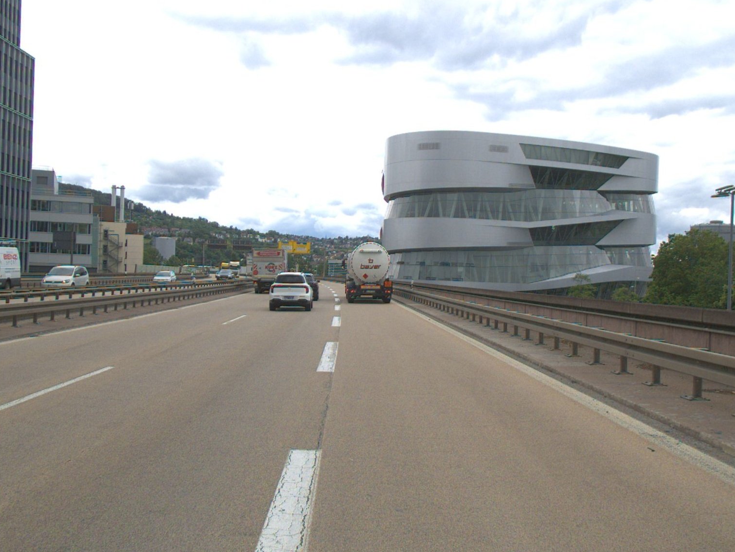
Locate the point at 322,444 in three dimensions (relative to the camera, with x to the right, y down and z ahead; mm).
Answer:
(-423, 1498, 7294)

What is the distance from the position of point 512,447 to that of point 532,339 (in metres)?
11.7

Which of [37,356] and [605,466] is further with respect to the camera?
[37,356]

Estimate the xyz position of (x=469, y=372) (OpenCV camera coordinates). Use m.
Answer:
(1.67, 1.51, 12.94)

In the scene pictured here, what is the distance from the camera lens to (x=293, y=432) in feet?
25.4

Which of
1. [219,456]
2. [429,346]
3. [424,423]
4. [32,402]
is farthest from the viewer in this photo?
[429,346]

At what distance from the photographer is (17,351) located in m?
15.3

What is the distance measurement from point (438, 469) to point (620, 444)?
2061 mm

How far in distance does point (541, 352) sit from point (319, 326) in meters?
9.83

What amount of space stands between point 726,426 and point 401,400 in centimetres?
372

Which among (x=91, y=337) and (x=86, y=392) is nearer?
(x=86, y=392)

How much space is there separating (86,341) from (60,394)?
27.0ft

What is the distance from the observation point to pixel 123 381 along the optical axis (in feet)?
36.8

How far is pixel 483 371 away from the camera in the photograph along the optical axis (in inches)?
512

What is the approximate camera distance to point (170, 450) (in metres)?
6.86

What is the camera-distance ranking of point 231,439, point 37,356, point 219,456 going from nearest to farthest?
point 219,456
point 231,439
point 37,356

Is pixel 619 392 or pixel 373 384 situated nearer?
pixel 619 392

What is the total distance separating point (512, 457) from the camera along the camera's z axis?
6876 mm

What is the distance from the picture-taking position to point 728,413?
882 centimetres

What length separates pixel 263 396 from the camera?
10.1 m

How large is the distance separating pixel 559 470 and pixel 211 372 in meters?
7.19

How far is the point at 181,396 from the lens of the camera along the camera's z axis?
10.0 m

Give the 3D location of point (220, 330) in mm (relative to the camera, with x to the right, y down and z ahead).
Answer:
(-4083, 1439, 21566)
